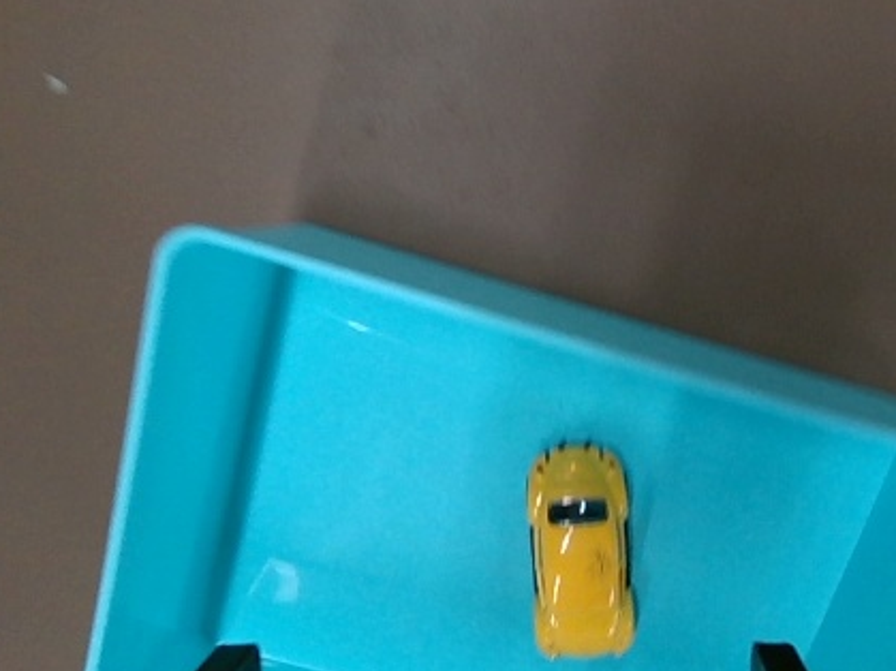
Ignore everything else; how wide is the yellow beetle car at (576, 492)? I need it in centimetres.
4.1 cm.
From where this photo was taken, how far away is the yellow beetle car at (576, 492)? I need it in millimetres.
356 mm.
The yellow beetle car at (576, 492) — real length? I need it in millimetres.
95 mm.
